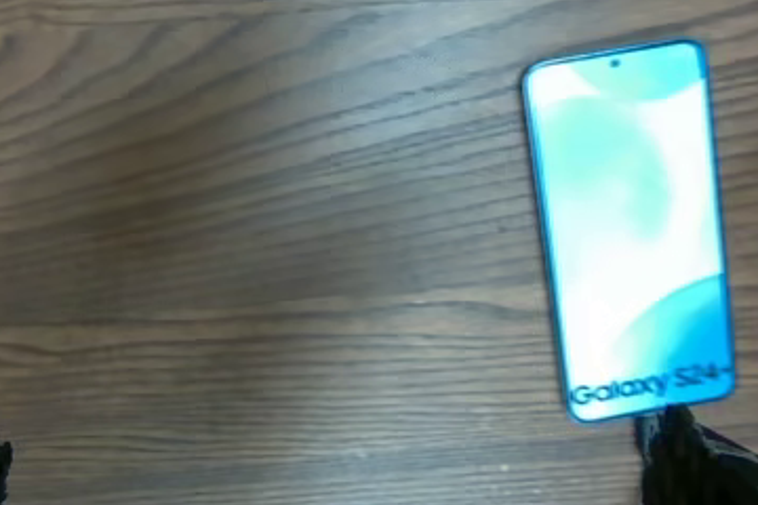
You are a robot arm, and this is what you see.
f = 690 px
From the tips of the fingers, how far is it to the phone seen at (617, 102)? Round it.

9 in.

